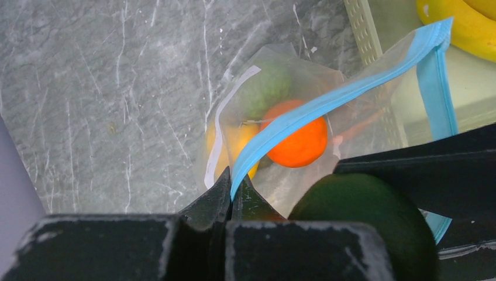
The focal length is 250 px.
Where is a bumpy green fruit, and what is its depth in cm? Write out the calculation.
Position in the image: (264, 91)
Opposite edges: (240, 104), (286, 70)
Span in pixels = sqrt((286 - 240)**2 + (104 - 70)**2) = 57 px
Physical span ~ 7.8 cm
Distance from the camera = focal length * physical span / span in pixels = 250 * 7.8 / 57 = 34.2 cm
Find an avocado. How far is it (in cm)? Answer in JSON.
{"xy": [350, 197], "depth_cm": 8.8}
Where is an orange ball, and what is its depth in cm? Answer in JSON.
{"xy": [300, 149], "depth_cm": 25.4}
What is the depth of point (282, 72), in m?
0.34
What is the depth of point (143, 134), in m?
0.39
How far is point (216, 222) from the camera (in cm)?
7.2
